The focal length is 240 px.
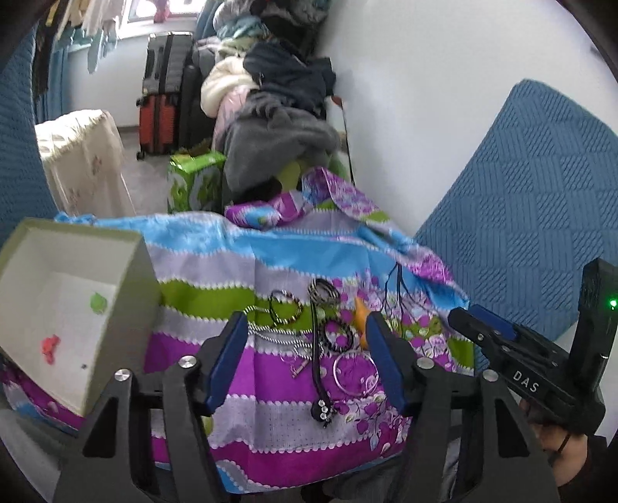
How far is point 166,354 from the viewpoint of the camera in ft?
0.69

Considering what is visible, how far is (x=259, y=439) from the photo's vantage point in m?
0.18

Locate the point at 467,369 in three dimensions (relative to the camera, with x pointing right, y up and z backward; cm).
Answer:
(26.1, -18.4, -28.5)

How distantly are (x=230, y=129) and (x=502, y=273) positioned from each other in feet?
2.67

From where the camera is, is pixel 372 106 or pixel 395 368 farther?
pixel 372 106

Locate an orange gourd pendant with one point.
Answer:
(361, 315)

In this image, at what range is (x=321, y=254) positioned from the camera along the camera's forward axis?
0.40 m

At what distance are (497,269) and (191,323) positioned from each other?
458 millimetres

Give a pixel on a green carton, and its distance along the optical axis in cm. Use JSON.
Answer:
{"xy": [195, 182], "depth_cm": 64.9}

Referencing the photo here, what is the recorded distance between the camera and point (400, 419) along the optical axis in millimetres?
227

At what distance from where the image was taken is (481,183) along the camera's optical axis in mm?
324

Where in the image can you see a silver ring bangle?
(356, 374)

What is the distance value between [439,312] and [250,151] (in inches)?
23.28

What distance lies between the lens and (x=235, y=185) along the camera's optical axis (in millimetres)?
653

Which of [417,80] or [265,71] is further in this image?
[265,71]

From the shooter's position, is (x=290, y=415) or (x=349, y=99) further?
(x=349, y=99)

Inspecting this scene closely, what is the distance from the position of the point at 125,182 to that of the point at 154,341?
1.28 metres

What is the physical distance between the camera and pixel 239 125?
624mm

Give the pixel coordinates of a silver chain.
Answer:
[270,335]

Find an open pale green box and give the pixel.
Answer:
(77, 294)

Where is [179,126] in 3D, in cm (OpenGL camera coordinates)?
(-78.2, 79.0, -115.4)

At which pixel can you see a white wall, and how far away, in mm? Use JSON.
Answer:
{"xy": [425, 77], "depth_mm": 454}

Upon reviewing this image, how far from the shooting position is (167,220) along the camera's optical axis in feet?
1.13
